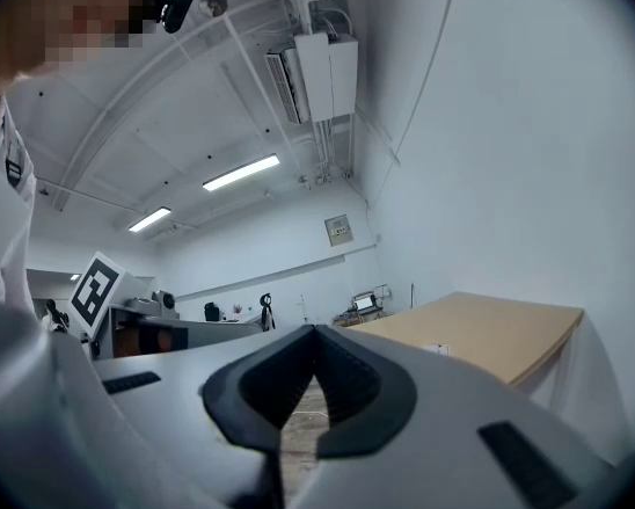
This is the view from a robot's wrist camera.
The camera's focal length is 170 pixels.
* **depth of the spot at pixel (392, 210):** 2.20 m.
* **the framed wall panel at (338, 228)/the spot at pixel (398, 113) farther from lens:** The framed wall panel at (338, 228).
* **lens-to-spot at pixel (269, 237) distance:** 3.63 m.
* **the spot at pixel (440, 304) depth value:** 1.12 m.
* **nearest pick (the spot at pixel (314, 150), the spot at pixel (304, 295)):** The spot at pixel (314, 150).
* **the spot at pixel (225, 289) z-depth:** 3.80 m.
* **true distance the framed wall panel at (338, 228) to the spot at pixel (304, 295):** 1.53 m.
